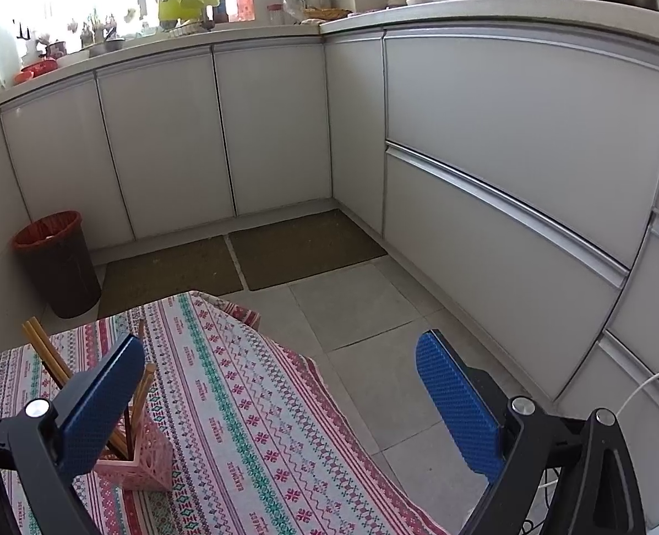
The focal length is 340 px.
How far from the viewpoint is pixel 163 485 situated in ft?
0.900

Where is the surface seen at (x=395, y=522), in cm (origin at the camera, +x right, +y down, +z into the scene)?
(7.8, 26.2, 27.2)

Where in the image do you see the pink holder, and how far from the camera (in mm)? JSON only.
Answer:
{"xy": [138, 462], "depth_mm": 232}

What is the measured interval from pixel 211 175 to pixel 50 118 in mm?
609

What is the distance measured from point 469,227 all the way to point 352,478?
0.553m

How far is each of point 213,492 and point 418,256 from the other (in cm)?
76.4

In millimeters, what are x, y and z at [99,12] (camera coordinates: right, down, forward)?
(-1023, -1180, 953)

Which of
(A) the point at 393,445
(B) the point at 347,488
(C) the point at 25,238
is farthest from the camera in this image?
(C) the point at 25,238

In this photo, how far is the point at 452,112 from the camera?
61.9 cm

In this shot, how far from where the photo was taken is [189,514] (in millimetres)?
267

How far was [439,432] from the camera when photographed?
60.5 cm

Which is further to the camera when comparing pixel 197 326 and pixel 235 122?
pixel 235 122

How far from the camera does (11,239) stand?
700 millimetres

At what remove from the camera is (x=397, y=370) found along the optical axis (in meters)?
0.746

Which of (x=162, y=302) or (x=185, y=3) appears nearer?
(x=162, y=302)

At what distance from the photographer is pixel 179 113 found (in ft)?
3.034

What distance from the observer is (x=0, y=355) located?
0.393 metres

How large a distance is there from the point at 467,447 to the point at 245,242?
120.1 cm
